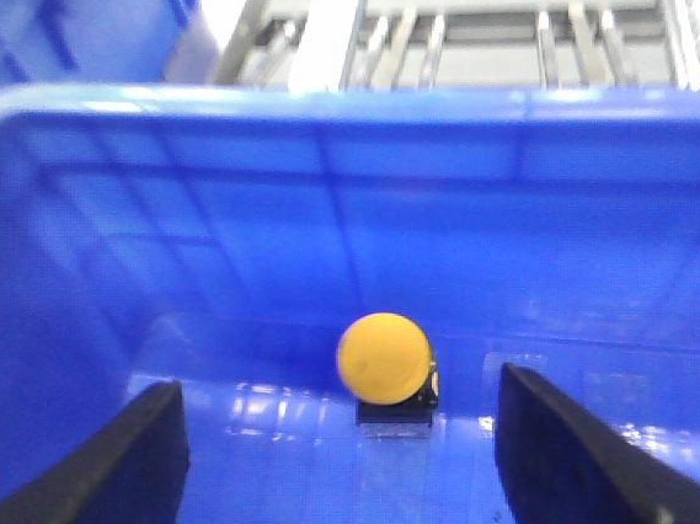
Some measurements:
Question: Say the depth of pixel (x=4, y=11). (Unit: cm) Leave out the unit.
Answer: 31.1

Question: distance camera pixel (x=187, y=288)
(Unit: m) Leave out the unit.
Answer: 0.331

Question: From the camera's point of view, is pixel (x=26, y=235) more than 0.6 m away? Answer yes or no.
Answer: no

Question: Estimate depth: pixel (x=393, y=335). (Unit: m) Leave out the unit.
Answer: 0.250

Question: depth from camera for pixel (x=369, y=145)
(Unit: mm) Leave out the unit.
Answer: 216

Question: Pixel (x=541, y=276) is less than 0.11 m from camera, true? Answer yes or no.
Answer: no

